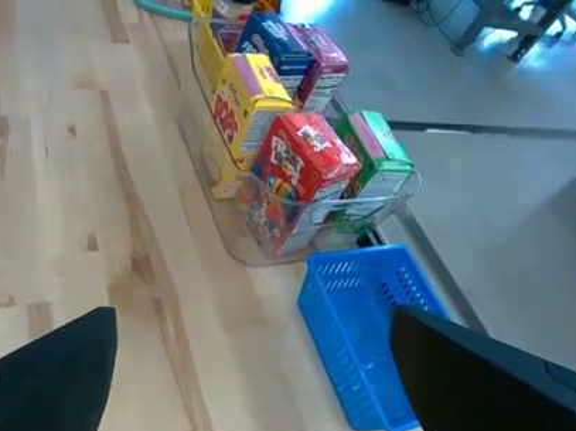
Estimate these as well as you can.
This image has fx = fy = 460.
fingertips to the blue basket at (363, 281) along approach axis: 32 cm
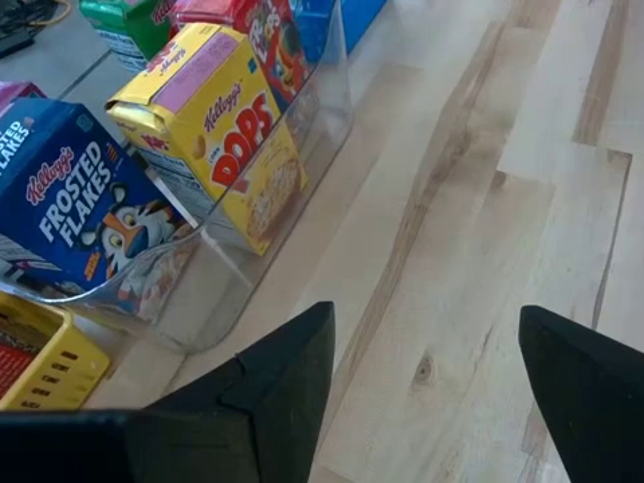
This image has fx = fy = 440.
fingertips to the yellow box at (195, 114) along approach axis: 12 cm
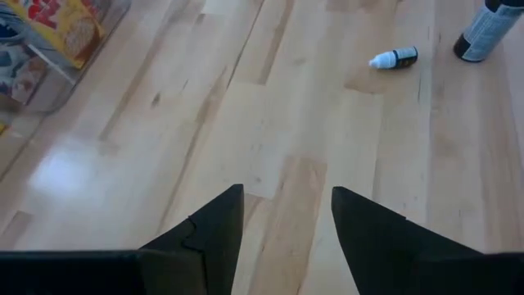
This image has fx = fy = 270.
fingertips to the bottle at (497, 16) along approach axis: 17 cm
